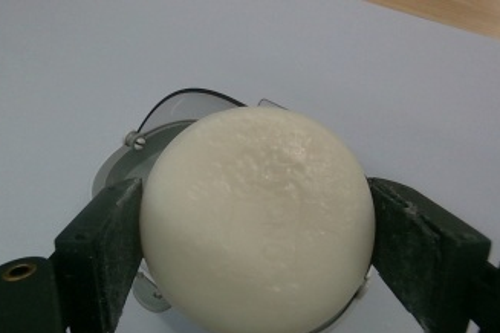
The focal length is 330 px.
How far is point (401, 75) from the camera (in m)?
0.228
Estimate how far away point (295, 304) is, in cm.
7.8
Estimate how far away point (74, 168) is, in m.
0.227
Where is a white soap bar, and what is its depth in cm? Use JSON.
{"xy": [257, 222], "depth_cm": 8.0}
